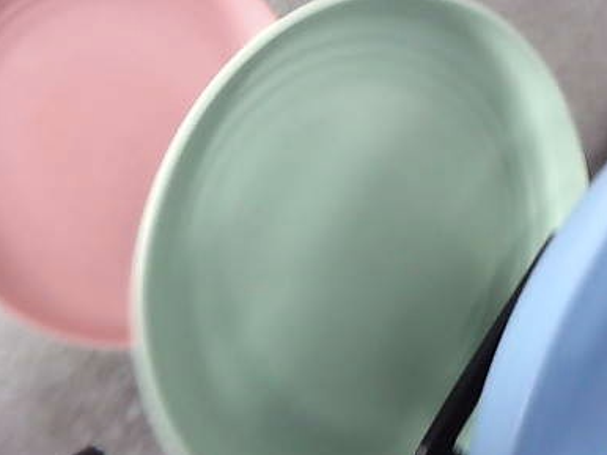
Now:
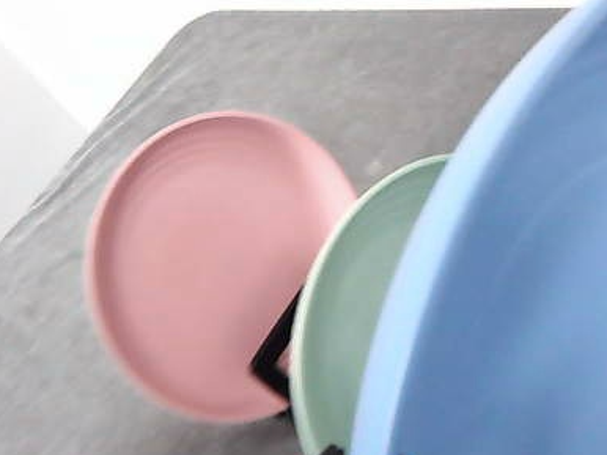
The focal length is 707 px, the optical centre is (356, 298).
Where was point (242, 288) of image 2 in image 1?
[145, 178]
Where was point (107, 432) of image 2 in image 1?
[10, 344]
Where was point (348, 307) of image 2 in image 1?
[232, 215]
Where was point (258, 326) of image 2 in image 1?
hidden
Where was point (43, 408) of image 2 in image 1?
out of view
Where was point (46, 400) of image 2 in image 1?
out of view
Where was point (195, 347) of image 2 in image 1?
[80, 253]
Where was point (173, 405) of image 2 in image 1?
[44, 328]
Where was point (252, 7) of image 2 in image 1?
out of view
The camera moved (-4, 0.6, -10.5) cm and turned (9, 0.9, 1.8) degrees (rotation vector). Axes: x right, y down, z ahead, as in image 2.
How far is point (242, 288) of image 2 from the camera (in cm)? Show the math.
In image 1: (145, 178)
Lens distortion: small
With the camera's turn undone = (145, 178) rotated by (-9, -0.9, -1.8) degrees = (134, 297)
Shift in x = 134 - 242 = -108 px
Pixels from centre = 134 - 356 = -222 px
Depth = (focal length × move right - pixels from centre × move ahead) / shift = (707 × (-4) - (-222) × (-10.5)) / (-108) = (-2828 - 2331) / (-108) = -5159 / (-108) = 47.8 cm
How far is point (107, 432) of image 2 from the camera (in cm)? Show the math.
In image 1: (10, 344)
Lens distortion: small
With the camera's turn undone = (10, 344) rotated by (-9, -0.9, -1.8) degrees = (-9, 470)
Shift in x = -9 - 107 = -116 px
Pixels from centre = -9 - 356 = -365 px
Depth = (focal length × move right - pixels from centre × move ahead) / shift = (707 × (-4) - (-365) × (-10.5)) / (-116) = (-2828 - 3832.5) / (-116) = -6660.5 / (-116) = 57.4 cm
